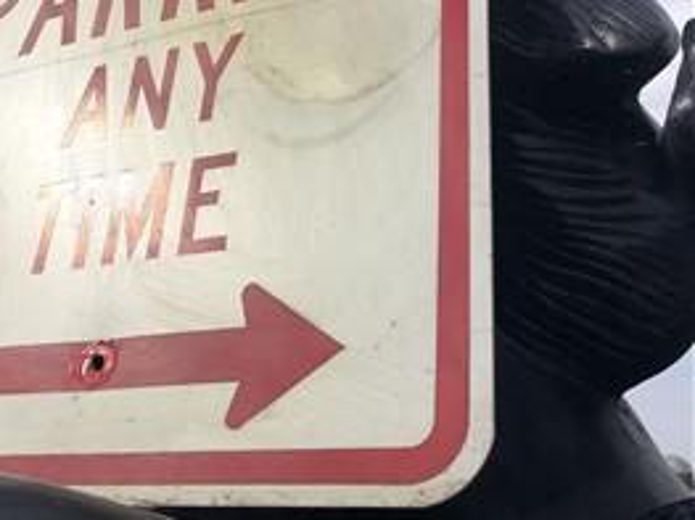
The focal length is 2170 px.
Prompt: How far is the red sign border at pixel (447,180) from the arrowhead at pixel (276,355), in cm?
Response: Around 11.5 centimeters

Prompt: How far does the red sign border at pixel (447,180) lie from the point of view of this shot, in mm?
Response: Around 1017 millimeters

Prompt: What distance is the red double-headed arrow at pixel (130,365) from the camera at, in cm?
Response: Around 106.7 centimeters

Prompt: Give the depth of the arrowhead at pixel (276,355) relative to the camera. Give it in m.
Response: Around 1.020 meters

